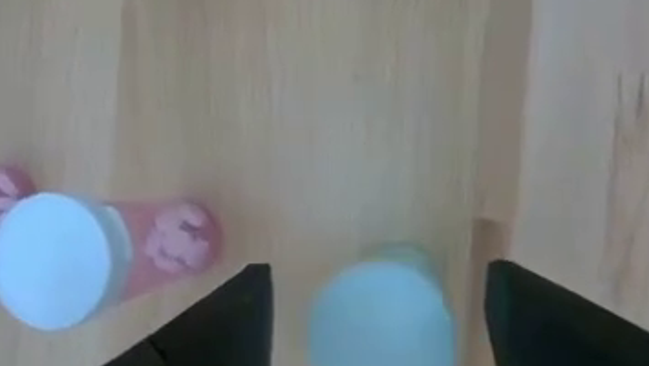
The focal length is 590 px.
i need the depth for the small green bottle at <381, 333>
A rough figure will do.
Approximately 4 in

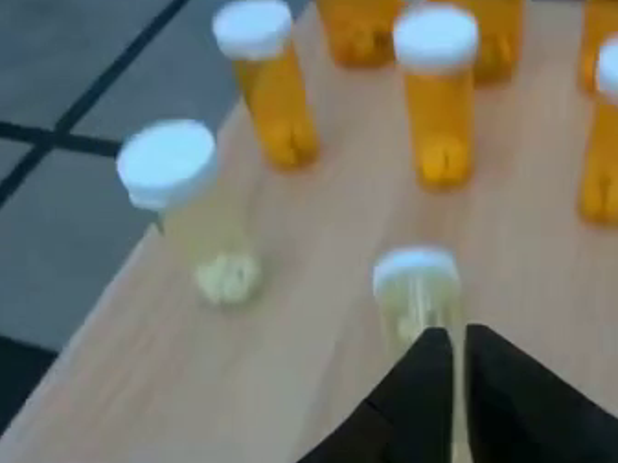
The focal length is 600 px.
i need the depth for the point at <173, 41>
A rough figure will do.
Approximately 90 in

